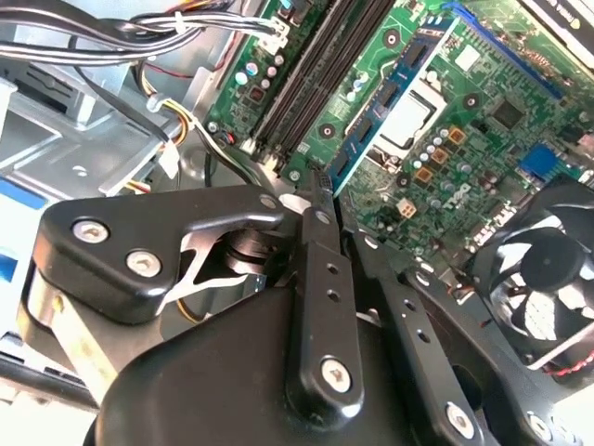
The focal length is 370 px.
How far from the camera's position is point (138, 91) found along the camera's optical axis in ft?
0.794

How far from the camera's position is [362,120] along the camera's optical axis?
6.68 inches

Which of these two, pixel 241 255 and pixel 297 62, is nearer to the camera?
pixel 241 255

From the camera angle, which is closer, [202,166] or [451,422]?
[451,422]

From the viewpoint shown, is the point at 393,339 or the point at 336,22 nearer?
the point at 393,339

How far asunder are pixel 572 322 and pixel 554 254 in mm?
42

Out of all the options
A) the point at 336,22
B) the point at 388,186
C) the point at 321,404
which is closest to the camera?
the point at 321,404

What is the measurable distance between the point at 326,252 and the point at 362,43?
0.623ft

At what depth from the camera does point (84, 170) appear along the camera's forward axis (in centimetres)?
16.4

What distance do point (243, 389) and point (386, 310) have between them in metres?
0.044

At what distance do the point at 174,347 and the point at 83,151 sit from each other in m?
0.146

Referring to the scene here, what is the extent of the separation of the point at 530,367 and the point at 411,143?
0.532 ft

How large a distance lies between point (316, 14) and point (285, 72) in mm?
40

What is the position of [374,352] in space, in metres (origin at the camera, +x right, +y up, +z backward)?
(0.018, -0.030, -0.084)

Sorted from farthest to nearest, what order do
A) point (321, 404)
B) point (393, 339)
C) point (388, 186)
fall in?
point (388, 186) > point (393, 339) > point (321, 404)

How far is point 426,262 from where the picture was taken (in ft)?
1.089

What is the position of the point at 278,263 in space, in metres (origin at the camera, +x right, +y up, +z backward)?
(-0.005, -0.014, -0.118)

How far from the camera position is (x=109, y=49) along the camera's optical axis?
0.612 ft

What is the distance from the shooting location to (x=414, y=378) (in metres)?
0.074

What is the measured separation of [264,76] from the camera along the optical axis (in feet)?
0.824

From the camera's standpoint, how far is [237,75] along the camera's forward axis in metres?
0.248

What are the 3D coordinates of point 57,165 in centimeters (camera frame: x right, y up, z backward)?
(-10.3, 2.3, -15.7)

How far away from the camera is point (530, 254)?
0.229 m
